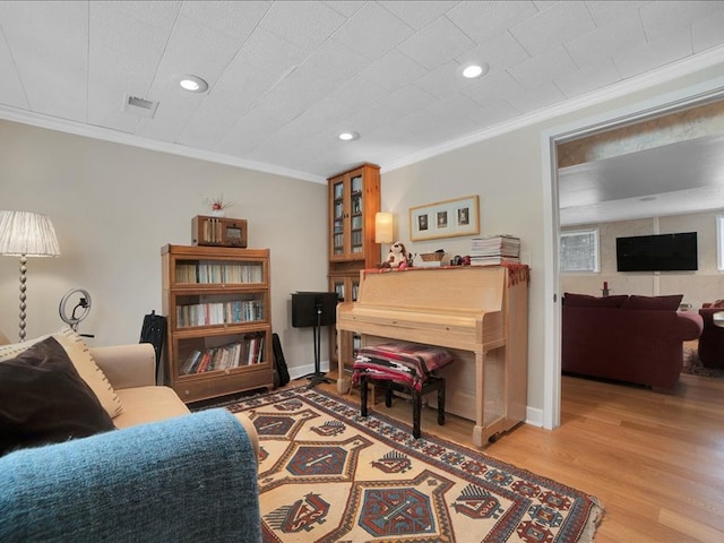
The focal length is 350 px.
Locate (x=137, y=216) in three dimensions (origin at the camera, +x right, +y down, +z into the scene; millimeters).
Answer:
(-1910, -467, 2951)

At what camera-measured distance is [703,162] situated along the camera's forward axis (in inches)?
139

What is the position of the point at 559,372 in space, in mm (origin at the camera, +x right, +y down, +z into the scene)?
(1440, 739, 2531)

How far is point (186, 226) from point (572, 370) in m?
4.18

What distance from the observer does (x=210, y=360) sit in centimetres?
308

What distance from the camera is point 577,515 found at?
1544 mm

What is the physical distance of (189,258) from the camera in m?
2.95

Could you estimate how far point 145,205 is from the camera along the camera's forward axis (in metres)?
2.99

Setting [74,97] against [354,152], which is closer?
[74,97]

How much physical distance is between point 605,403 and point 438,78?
2.91 metres

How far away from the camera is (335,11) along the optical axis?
5.19ft

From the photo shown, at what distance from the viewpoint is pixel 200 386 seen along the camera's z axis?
2.92 meters

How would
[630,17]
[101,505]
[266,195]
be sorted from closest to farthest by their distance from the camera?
[101,505]
[630,17]
[266,195]

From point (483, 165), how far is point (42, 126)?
3.40 m

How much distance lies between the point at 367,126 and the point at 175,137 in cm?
164

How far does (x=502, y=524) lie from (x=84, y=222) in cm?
338

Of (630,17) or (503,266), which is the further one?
(503,266)

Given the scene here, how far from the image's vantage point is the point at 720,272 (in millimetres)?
6152

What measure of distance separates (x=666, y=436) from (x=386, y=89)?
2937 millimetres

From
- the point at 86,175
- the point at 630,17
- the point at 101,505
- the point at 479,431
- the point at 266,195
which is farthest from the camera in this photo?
the point at 266,195

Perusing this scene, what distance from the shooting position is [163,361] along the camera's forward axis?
114 inches

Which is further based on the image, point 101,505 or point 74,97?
point 74,97

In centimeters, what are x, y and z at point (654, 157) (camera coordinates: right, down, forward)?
(285, -111, 338)
